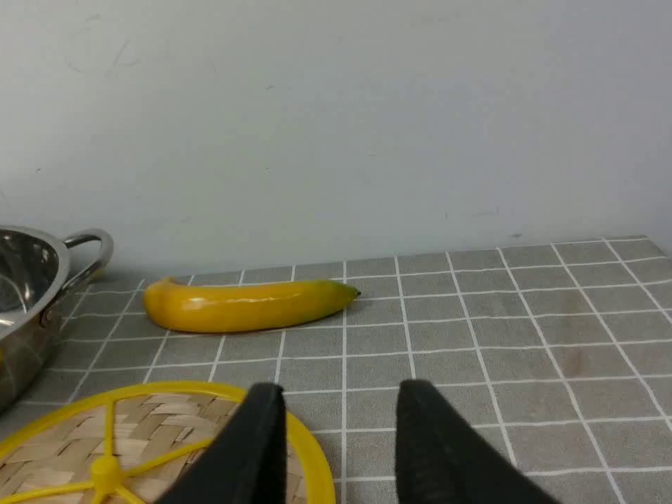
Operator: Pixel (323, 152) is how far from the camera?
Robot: 54.2 centimeters
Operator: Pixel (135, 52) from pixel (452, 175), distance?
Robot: 27.9 centimeters
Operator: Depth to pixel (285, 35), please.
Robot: 49.9 centimeters
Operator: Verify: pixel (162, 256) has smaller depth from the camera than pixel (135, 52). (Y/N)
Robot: N
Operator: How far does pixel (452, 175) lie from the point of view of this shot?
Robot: 55.3 centimeters
